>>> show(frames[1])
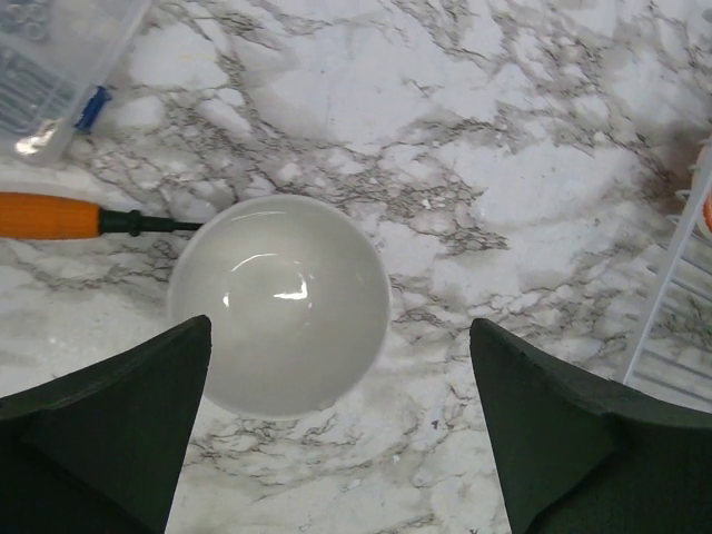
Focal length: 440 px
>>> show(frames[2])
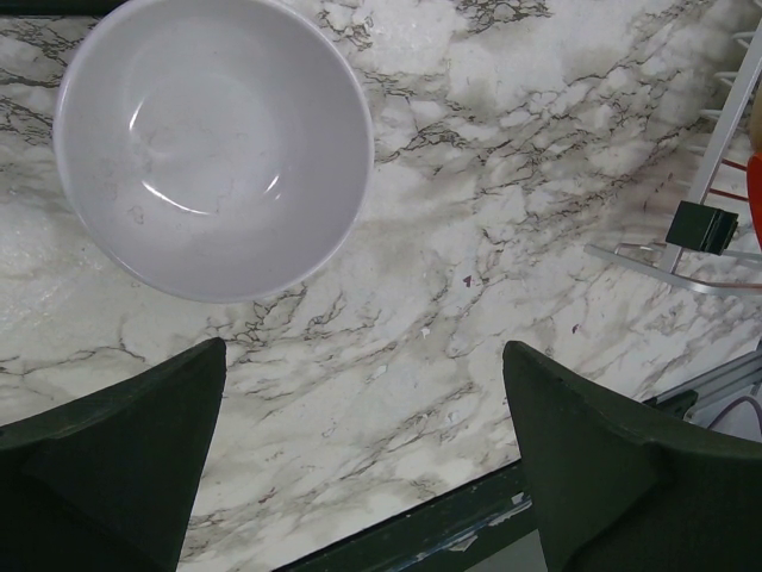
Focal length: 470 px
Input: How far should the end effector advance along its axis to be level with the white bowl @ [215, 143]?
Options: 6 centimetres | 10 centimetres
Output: 10 centimetres
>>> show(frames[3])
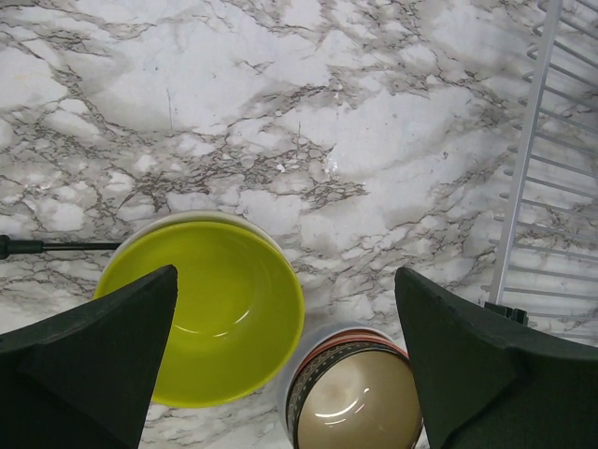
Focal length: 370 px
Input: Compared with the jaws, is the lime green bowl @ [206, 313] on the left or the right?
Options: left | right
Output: left
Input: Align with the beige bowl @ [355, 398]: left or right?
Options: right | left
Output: right
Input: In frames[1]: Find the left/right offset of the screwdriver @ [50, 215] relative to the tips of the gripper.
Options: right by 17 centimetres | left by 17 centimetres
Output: left by 17 centimetres
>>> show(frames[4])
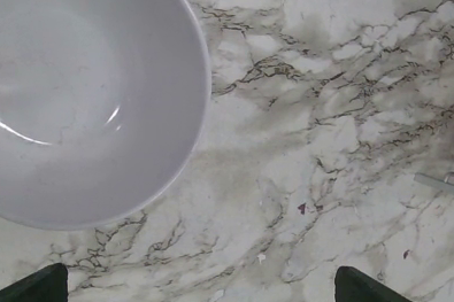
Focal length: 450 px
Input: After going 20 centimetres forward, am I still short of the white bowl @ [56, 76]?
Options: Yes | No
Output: No
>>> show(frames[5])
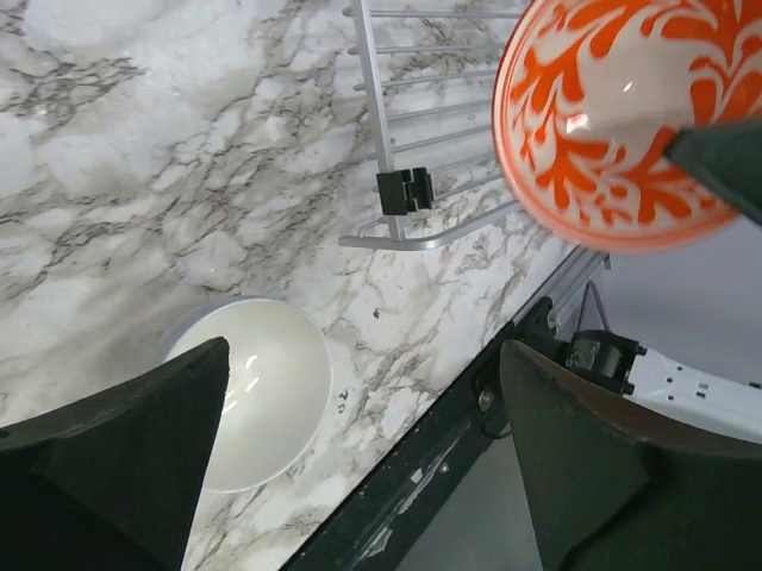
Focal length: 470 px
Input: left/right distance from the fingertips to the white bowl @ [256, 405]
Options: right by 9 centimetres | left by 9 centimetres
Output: left by 9 centimetres
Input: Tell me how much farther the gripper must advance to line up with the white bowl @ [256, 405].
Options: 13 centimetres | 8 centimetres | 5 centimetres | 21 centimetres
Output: 8 centimetres
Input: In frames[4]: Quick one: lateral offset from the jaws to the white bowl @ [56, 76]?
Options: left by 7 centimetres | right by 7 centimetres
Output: left by 7 centimetres
